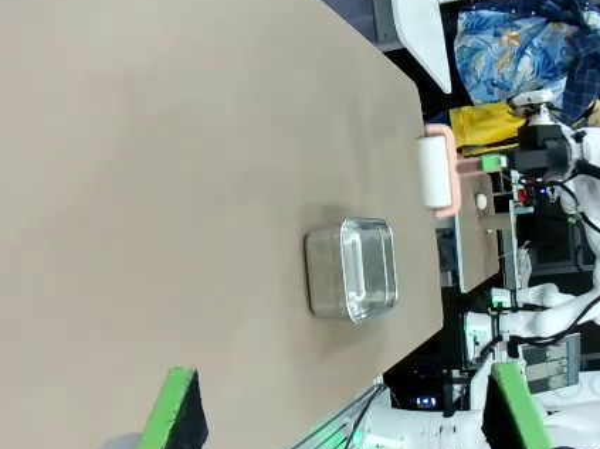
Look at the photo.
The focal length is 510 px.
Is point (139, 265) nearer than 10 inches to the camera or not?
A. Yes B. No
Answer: B
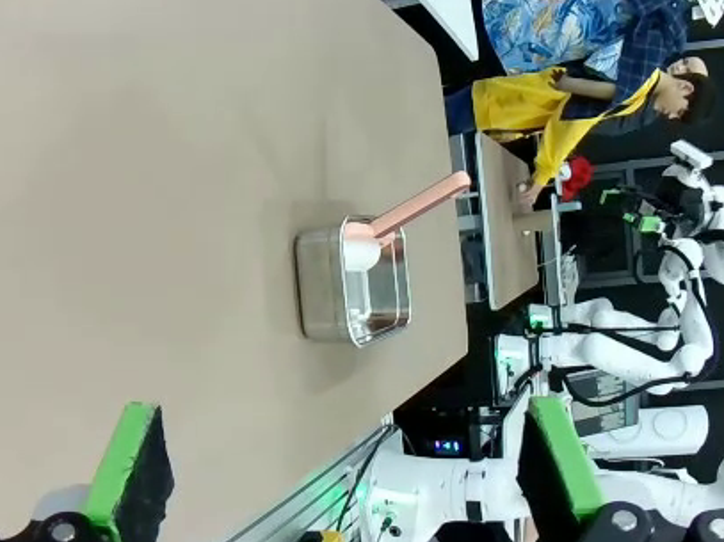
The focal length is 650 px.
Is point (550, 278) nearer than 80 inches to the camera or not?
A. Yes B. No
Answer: B
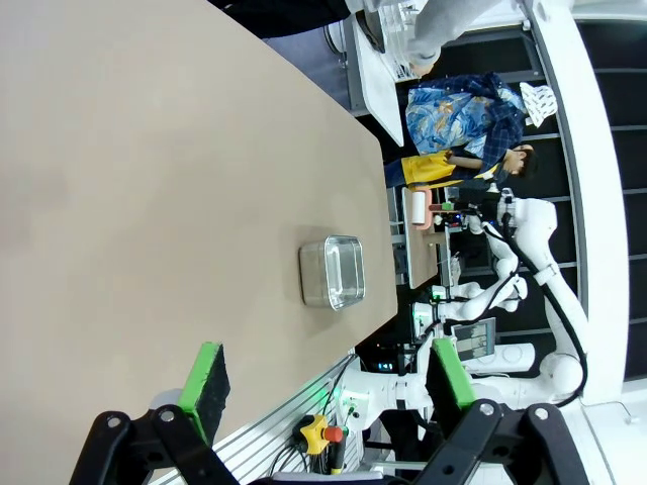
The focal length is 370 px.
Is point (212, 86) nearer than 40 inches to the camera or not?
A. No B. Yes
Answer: B
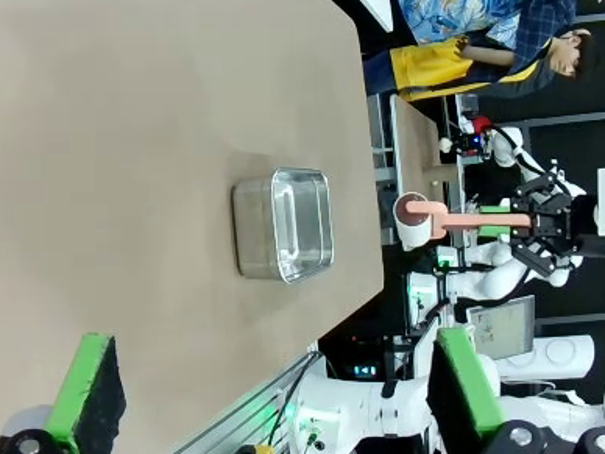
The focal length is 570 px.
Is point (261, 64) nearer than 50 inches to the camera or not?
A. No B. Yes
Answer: B
